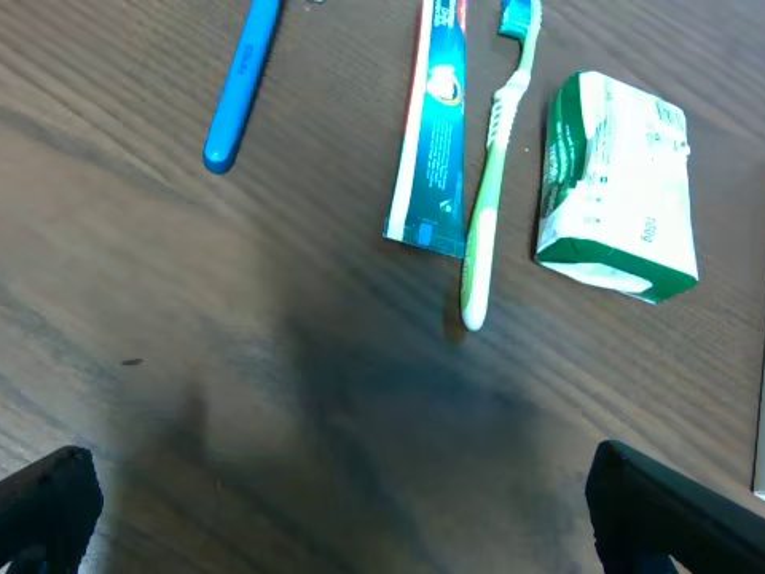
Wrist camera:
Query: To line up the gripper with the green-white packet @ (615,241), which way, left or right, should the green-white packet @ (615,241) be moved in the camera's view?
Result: left
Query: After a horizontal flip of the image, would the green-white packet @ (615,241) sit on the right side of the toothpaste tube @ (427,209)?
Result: no
